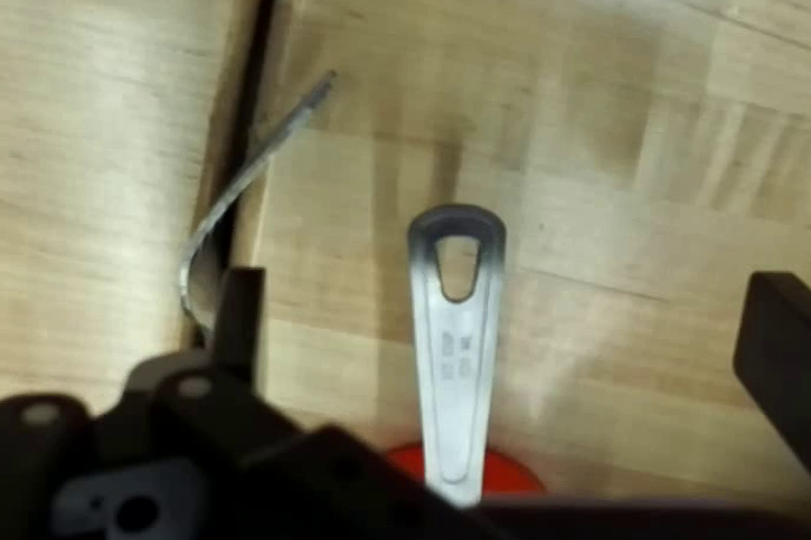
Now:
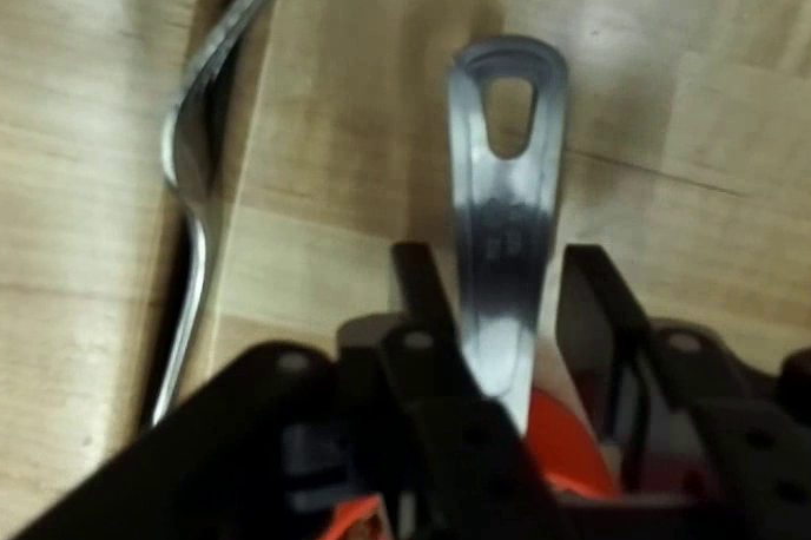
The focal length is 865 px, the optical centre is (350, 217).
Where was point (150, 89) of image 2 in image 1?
[169, 225]
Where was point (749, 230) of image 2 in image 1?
[675, 329]
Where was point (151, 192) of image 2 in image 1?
[172, 305]
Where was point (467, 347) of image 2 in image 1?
[429, 445]
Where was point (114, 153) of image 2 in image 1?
[140, 275]
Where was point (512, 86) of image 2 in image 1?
[460, 246]
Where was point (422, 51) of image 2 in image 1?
[393, 193]
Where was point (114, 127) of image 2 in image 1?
[140, 255]
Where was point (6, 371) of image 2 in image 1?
hidden
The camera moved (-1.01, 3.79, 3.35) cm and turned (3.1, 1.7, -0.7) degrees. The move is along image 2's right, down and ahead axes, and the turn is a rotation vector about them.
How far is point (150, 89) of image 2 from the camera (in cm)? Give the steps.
Match in image 1: (169, 225)
Lens distortion: small
Corrected for the turn = (169, 225) rotated by (-3.1, -1.7, 0.7) degrees = (141, 270)
Parallax in y = 270 − 89 = 181 px
Pixels from centre = 270 − 217 = 53 px
Depth = (focal length × move down − pixels from centre × move ahead) / parallax = (865 × 3.79 − 53 × 3.35) / 181 = (3278.35 − 177.55) / 181 = 3100.8 / 181 = 17.1 cm
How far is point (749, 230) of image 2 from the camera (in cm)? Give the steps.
Match in image 1: (675, 329)
Lens distortion: small
Corrected for the turn = (675, 329) rotated by (-3.1, -1.7, 0.7) degrees = (647, 379)
Parallax in y = 379 − 230 = 149 px
Pixels from centre = 379 − 217 = 162 px
Depth = (focal length × move down − pixels from centre × move ahead) / parallax = (865 × 3.79 − 162 × 3.35) / 149 = (3278.35 − 542.7) / 149 = 2735.65 / 149 = 18.4 cm
